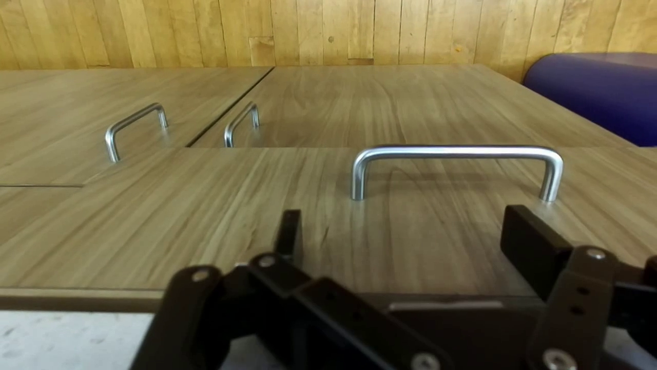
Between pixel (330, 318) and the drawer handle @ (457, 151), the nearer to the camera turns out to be pixel (330, 318).
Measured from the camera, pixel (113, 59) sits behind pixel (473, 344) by 0.79 m.
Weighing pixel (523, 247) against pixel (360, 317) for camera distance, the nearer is pixel (360, 317).
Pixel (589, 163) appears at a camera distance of 0.25 m.
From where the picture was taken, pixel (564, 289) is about 0.09 m away.
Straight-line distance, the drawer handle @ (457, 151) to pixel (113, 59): 0.94 m.
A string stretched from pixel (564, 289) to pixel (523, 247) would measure 0.05 m.
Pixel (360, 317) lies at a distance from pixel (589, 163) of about 0.24 m.
